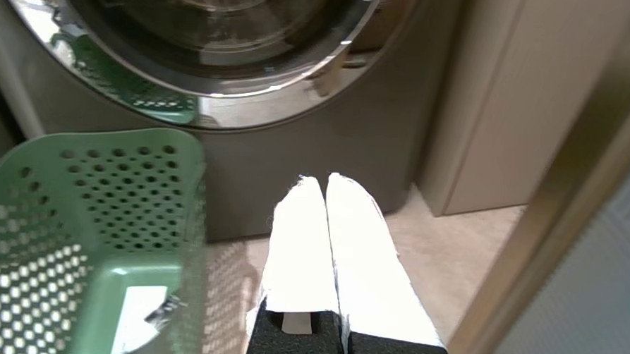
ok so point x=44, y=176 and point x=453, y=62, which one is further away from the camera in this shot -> Point x=453, y=62, it's more distant.
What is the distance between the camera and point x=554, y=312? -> Looks like 50.7 cm.
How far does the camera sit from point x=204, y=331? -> Somewhere near 78.0 cm.
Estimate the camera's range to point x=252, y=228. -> Maybe 89.5 cm.
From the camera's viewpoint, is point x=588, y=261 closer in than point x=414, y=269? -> Yes
